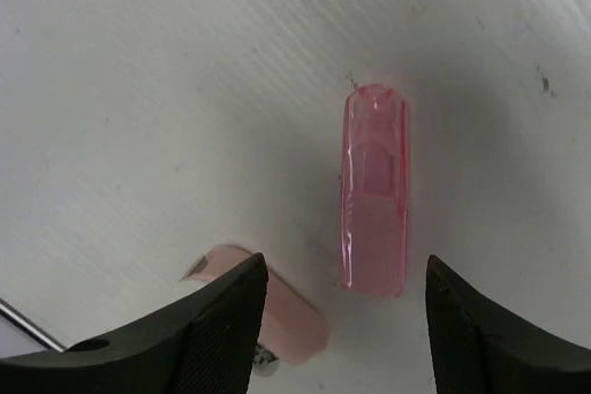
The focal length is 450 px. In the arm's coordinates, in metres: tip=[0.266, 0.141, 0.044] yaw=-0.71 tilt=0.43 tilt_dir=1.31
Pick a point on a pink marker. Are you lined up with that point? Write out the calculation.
Pink marker: pixel (374, 201)
Spot straight below the gripper: (358, 228)
Error right in the picture ≈ 0.006 m
Error up in the picture ≈ 0.012 m
Picture right, in the arm's axes = (cos(yaw), sin(yaw)) = (cos(-0.71), sin(-0.71)) = (0.758, -0.652)
Picture up, in the arm's axes = (-sin(yaw), cos(yaw)) = (0.652, 0.758)
Move = error right × picture right + error up × picture up = 0.006 × (0.758, -0.652) + 0.012 × (0.652, 0.758) = (0.012, 0.005) m
Target = tip + move = (0.266, 0.141) + (0.012, 0.005) = (0.278, 0.146) m
Distance to move = √(0.012² + 0.005²) = 0.013 m
Lined up (within 0.02 m)? 0.013 < 0.02, so yes
